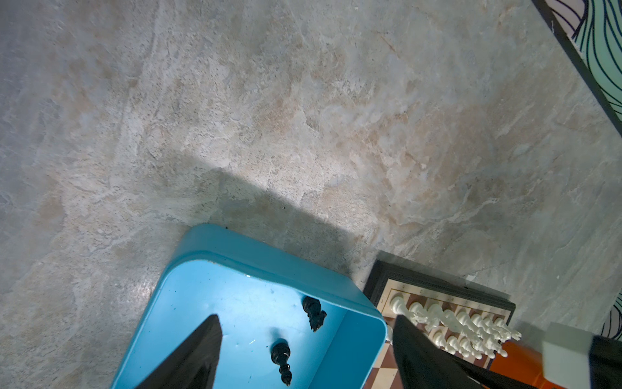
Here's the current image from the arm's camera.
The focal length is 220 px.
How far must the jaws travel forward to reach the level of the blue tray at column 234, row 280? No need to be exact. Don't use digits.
Eight centimetres.
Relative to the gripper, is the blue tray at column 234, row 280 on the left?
Yes.
